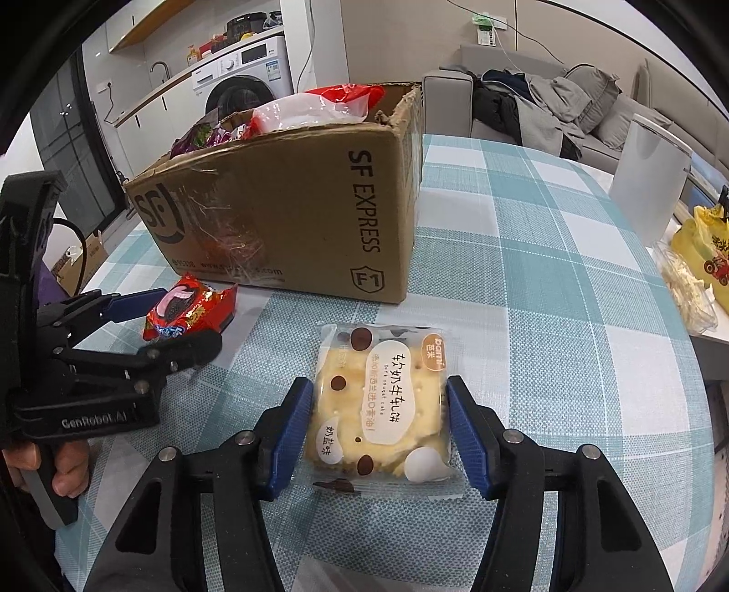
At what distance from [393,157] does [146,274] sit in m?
0.306

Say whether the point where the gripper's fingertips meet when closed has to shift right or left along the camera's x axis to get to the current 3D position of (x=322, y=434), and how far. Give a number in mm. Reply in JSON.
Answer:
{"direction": "left", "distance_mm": 24}

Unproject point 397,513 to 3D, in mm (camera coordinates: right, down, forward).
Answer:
(9, 91, 105)

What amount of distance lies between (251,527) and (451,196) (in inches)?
11.90

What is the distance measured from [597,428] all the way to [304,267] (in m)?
0.205

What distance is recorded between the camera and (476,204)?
10.15 inches

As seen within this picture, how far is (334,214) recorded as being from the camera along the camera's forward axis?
131 mm

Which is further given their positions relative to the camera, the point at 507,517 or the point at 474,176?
the point at 474,176

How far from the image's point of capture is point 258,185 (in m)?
0.123

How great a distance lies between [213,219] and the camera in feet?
0.488

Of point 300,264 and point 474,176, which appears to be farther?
point 474,176

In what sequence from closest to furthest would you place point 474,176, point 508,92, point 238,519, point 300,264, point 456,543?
point 238,519
point 456,543
point 300,264
point 474,176
point 508,92

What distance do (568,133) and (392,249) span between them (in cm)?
141.1

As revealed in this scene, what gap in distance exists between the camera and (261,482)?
6.0cm

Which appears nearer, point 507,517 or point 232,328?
point 507,517

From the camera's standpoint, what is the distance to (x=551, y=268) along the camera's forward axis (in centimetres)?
19.5

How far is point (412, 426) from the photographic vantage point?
102mm

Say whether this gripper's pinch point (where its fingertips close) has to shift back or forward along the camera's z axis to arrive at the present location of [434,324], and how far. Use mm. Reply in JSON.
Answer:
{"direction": "forward", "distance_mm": 41}

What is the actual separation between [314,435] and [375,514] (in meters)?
0.048

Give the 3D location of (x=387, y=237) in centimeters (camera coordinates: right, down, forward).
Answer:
(0.5, -3.9, 13.7)

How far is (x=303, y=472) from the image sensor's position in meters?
0.105

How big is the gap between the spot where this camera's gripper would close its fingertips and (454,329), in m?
0.066

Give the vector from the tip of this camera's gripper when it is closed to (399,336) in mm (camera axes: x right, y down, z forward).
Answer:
(9, -27, 0)

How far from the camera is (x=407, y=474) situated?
94 mm

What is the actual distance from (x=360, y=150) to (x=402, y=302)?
0.105 metres

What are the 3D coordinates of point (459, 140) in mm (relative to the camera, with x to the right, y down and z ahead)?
(143, -305, 403)

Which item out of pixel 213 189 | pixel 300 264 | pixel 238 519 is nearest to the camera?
pixel 238 519
